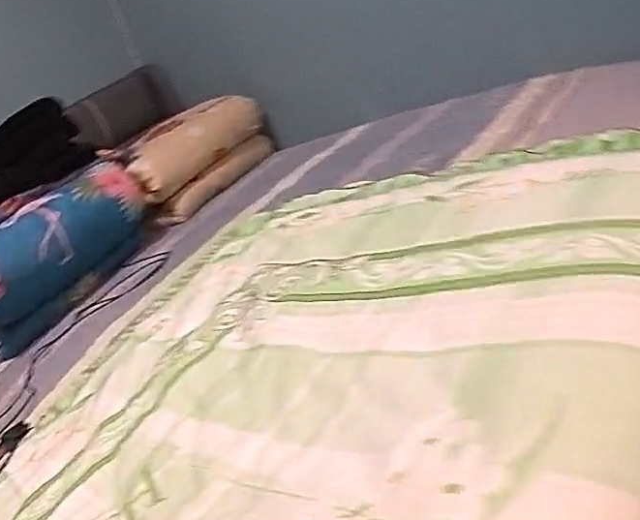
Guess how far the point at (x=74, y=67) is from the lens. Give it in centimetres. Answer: 247
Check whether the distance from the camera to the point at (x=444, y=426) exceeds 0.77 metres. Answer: no
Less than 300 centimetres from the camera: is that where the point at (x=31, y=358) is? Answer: yes
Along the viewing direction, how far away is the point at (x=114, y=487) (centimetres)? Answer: 59
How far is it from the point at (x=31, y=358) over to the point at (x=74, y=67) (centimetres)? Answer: 154
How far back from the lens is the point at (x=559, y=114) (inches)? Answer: 46
